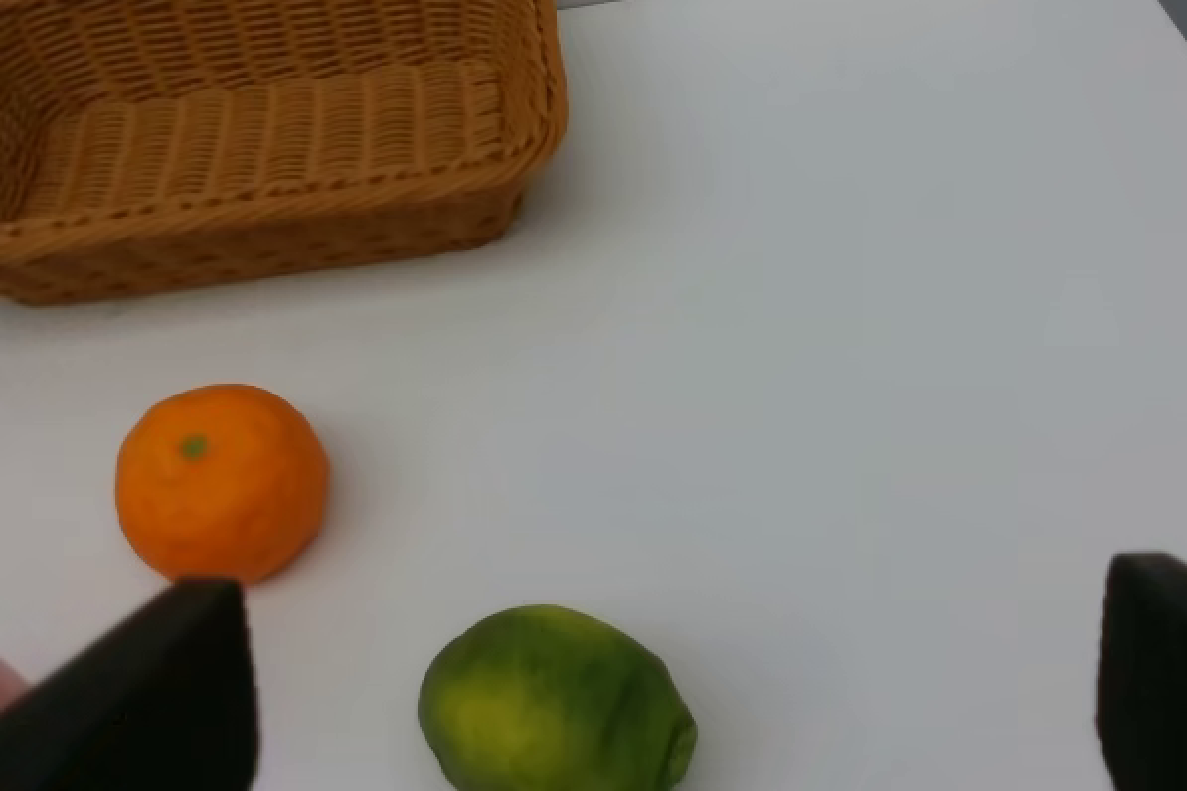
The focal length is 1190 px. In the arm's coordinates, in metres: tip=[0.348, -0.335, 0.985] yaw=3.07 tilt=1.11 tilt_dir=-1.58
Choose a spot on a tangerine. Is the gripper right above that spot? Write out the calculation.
Tangerine: pixel (221, 481)
Spot straight below the gripper: below the picture
Gap right in the picture: about -0.169 m
Gap up in the picture: about 0.170 m
Picture right, in the arm's axes = (cos(yaw), sin(yaw)) = (cos(3.07), sin(3.07)) = (-0.997, 0.072)
Picture up, in the arm's axes = (-sin(yaw), cos(yaw)) = (-0.072, -0.997)
Move = gap right * picture right + gap up * picture up = -0.169 * (-0.997, 0.072) + 0.170 * (-0.072, -0.997) = (0.156, -0.182) m
Goal = tip + move = (0.348, -0.335) + (0.156, -0.182) = (0.504, -0.517) m
Length of the move = sqrt(0.156^2 + (-0.182)^2) = 0.240 m
Lined up (within 0.02 m)? 0.240 >= 0.02, so no
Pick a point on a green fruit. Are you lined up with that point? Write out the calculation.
Green fruit: pixel (559, 702)
Spot straight below the gripper: below the picture
Gap right in the picture: about -0.048 m
Gap up in the picture: about 0.081 m
Picture right, in the arm's axes = (cos(yaw), sin(yaw)) = (cos(3.07), sin(3.07)) = (-0.997, 0.072)
Picture up, in the arm's axes = (-sin(yaw), cos(yaw)) = (-0.072, -0.997)
Move = gap right * picture right + gap up * picture up = -0.048 * (-0.997, 0.072) + 0.081 * (-0.072, -0.997) = (0.042, -0.084) m
Goal = tip + move = (0.348, -0.335) + (0.042, -0.084) = (0.390, -0.419) m
Length of the move = sqrt(0.042^2 + (-0.084)^2) = 0.094 m
Lined up (within 0.02 m)? 0.094 >= 0.02, so no
